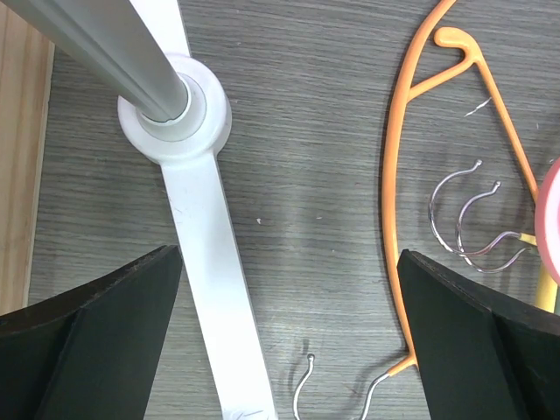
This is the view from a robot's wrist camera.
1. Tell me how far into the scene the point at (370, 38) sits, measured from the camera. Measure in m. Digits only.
0.233
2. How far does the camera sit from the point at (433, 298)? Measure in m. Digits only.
0.109
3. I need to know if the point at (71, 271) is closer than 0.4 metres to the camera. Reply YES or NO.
YES.
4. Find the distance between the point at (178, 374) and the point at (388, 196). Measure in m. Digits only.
0.165
